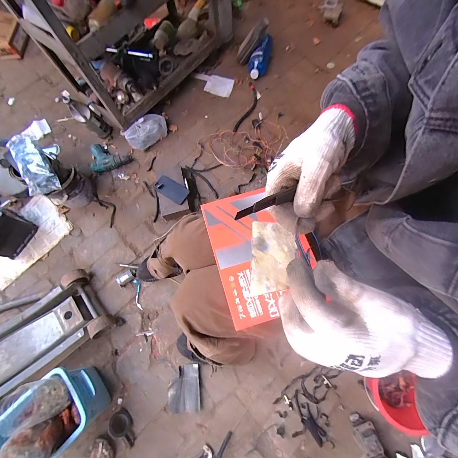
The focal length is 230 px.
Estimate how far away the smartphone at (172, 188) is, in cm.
95.5
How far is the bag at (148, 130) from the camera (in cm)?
106.1
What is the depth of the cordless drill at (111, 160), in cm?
107.5
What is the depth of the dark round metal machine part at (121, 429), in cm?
72.6
